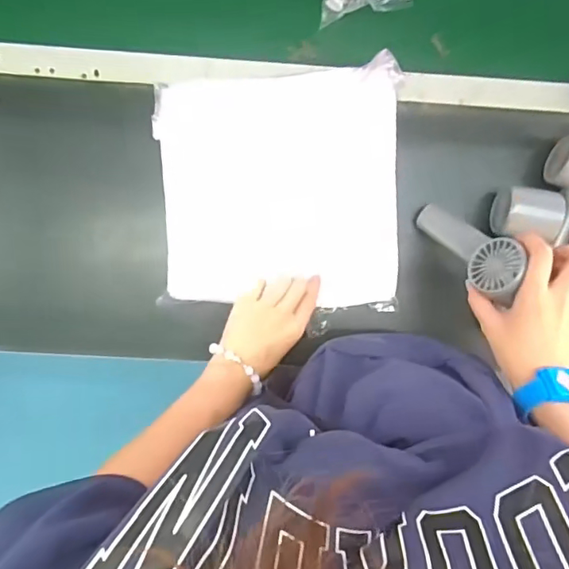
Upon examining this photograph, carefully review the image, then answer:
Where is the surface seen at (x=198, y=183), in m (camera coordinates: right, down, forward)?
(-0.095, -0.112, 0.578)

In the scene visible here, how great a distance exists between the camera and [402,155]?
22.87 inches

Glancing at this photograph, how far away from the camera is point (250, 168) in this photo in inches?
22.85

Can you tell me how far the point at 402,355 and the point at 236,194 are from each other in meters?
0.253

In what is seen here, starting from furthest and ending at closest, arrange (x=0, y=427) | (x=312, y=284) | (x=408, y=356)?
(x=0, y=427)
(x=312, y=284)
(x=408, y=356)

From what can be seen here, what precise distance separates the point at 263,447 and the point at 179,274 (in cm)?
30.3

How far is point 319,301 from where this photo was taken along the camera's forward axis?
0.591 metres

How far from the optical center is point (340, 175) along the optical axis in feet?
1.921

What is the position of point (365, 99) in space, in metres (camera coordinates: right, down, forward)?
(0.087, -0.198, 0.560)

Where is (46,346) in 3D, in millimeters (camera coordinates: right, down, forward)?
(-270, 71, 593)

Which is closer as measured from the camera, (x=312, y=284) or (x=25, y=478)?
(x=312, y=284)

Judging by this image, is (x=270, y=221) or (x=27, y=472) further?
(x=27, y=472)

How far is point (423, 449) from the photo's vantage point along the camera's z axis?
31.4 centimetres

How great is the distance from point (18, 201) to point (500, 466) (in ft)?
1.799

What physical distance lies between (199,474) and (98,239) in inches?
15.17

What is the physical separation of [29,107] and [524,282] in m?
0.534

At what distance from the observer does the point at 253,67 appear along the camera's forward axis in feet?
1.829

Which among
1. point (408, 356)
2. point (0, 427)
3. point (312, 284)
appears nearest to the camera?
point (408, 356)

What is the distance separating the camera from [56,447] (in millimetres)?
1483

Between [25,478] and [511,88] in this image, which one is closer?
[511,88]

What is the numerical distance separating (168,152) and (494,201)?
36.4 cm

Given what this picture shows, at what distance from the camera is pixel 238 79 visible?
561 millimetres

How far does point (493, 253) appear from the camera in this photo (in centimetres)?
47.7
